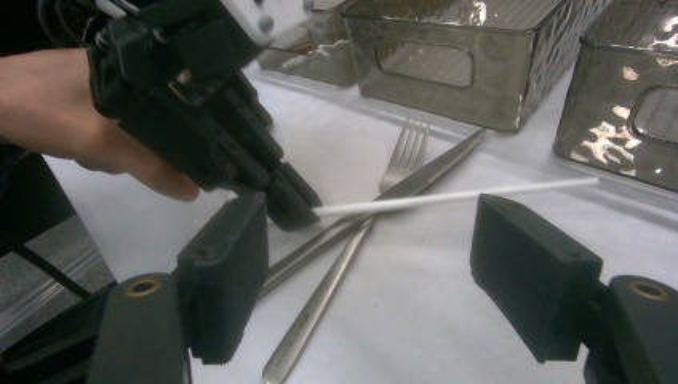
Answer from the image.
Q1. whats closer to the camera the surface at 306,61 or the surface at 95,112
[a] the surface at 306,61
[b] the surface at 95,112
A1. [b]

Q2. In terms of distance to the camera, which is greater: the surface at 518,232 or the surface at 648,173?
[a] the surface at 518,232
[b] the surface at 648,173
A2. [b]

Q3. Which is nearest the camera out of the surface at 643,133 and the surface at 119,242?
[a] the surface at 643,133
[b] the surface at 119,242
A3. [a]

